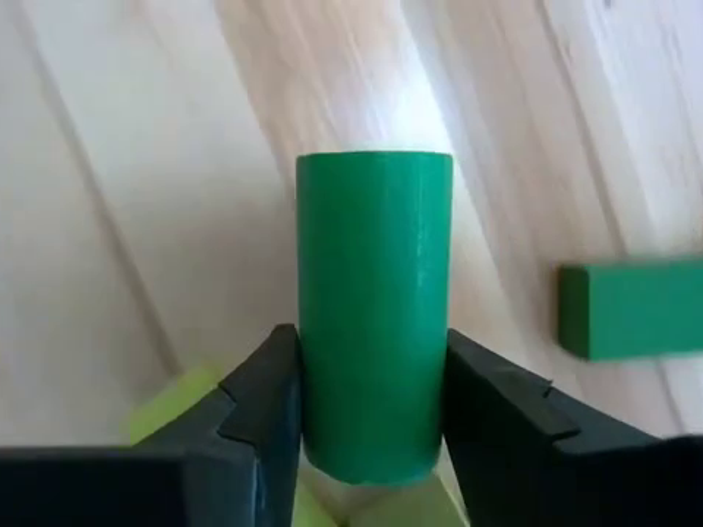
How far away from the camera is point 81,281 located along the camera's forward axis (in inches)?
4.70

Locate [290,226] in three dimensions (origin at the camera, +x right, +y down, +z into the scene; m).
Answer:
(-0.016, -0.010, 0.122)

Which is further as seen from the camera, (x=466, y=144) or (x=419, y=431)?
(x=466, y=144)

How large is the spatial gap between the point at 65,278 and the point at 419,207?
0.095m

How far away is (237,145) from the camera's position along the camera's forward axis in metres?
0.119

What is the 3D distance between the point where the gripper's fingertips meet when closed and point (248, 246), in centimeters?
4.1

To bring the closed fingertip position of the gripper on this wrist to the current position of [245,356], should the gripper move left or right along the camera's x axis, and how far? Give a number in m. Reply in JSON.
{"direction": "left", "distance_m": 0.034}

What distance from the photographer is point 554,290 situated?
0.130 metres

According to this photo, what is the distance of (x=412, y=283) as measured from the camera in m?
0.084

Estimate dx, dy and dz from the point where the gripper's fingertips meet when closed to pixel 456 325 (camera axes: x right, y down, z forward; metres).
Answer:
(0.023, -0.002, 0.019)

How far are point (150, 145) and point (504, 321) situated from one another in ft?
0.339

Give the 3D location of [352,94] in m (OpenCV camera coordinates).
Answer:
(0.000, -0.043, 0.120)

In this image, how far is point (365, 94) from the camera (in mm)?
120

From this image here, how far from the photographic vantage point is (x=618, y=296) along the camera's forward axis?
4.56 inches

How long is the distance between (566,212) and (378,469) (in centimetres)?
8.3

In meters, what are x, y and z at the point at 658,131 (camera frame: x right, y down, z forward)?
(0.080, -0.035, 0.127)

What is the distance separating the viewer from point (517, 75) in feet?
0.401

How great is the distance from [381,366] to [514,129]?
0.075 meters

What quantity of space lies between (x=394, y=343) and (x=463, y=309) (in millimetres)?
49

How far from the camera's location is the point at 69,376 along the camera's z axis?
122 millimetres

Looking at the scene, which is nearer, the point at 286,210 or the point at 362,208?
the point at 362,208

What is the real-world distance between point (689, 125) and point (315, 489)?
139 millimetres

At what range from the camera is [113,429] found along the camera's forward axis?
12.5 centimetres

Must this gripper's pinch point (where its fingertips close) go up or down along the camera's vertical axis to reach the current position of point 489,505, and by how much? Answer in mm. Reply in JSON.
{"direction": "down", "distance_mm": 20}

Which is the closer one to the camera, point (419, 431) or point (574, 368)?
point (419, 431)
